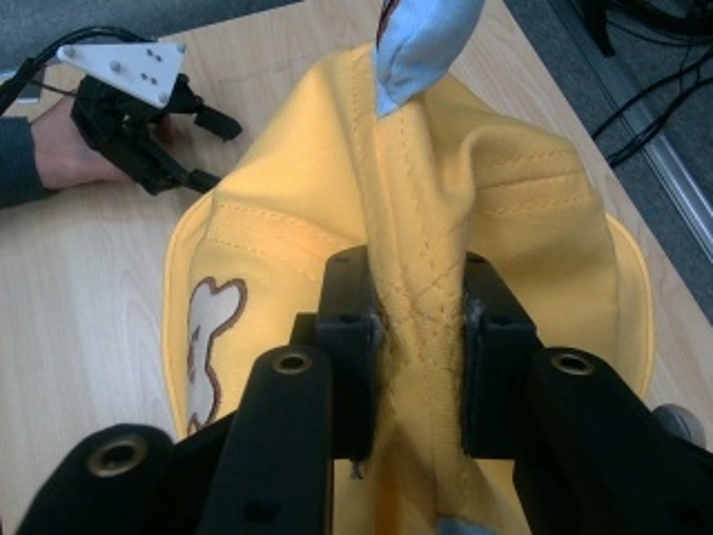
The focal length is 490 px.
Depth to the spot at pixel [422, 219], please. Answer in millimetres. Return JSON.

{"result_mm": 90}

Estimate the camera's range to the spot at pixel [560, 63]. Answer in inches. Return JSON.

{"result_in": 52.8}

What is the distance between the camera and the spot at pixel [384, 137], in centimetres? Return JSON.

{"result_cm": 9.4}

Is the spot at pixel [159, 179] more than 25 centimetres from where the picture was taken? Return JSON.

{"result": true}

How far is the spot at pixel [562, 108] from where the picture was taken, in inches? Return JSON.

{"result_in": 20.2}

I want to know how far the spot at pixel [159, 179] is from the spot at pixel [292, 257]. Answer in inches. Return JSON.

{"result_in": 12.5}

